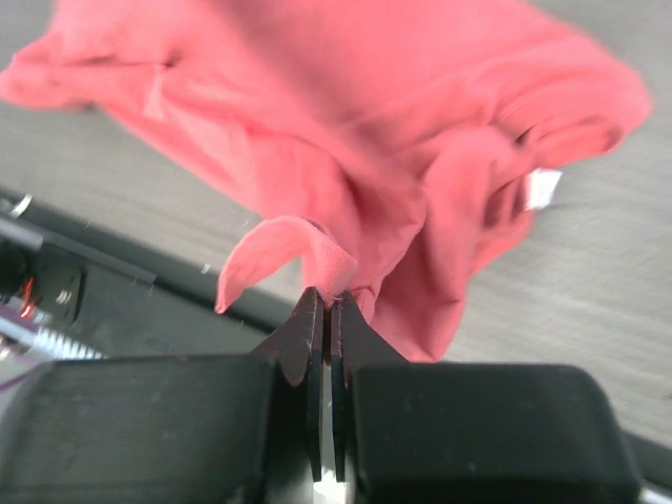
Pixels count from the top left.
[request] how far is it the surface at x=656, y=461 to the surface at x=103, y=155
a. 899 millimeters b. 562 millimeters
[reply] b. 562 millimeters
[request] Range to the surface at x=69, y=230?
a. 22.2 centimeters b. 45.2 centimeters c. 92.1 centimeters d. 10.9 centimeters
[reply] b. 45.2 centimeters
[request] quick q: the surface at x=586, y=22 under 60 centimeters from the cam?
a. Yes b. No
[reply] a. Yes
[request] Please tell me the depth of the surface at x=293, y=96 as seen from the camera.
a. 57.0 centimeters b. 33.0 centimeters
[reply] b. 33.0 centimeters
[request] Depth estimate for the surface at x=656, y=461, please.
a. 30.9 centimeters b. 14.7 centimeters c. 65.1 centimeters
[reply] a. 30.9 centimeters
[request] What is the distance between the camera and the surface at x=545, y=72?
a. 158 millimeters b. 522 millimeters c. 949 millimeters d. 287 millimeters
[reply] d. 287 millimeters
